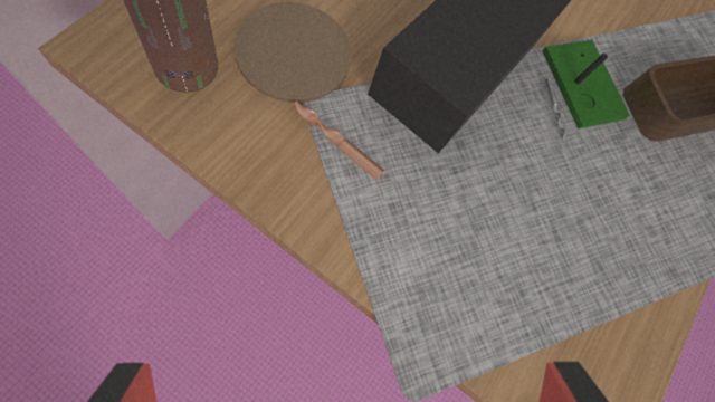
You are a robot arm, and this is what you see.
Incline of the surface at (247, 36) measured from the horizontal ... 0 deg
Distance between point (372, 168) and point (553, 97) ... 20 centimeters
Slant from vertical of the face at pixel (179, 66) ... 0 deg
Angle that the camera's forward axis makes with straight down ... 21 deg
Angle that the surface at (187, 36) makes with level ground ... 90 deg
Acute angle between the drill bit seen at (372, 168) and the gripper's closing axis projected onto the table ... 40 deg
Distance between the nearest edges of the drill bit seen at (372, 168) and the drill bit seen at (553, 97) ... 18 centimeters
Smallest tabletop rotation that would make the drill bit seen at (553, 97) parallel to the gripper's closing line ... 83 deg
